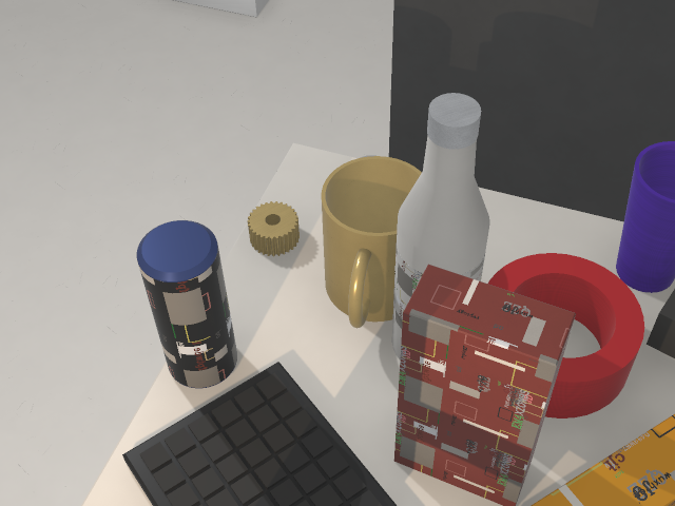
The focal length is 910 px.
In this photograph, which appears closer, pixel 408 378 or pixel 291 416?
pixel 408 378

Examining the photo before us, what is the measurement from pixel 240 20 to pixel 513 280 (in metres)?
1.71

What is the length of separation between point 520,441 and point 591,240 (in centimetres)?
27.1

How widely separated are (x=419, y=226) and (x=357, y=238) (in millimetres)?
79

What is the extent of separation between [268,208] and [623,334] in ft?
0.99

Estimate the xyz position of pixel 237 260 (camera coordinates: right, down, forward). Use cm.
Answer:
(-8.3, 0.7, 75.4)

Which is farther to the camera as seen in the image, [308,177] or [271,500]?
[308,177]

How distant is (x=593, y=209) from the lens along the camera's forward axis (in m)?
1.24

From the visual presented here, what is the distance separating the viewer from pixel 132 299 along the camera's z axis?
1.67 meters

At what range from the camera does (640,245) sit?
27.04 inches

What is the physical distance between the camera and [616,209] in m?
1.23

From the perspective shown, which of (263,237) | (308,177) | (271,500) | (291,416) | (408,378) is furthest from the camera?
(308,177)

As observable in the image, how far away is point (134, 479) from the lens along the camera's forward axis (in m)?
0.63

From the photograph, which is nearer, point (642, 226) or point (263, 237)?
point (642, 226)

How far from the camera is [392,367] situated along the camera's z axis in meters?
0.68

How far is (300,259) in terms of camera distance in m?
0.75

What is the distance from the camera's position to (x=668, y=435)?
1.950ft

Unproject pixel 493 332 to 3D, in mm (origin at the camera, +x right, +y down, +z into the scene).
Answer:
(84, 43, 490)

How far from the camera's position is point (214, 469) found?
2.018ft

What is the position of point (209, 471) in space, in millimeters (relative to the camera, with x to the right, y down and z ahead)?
(-87, 148, 611)

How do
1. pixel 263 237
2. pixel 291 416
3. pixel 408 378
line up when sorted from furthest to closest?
pixel 263 237 → pixel 291 416 → pixel 408 378

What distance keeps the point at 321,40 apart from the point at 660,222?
1617 millimetres

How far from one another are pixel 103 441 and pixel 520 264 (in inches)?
39.23
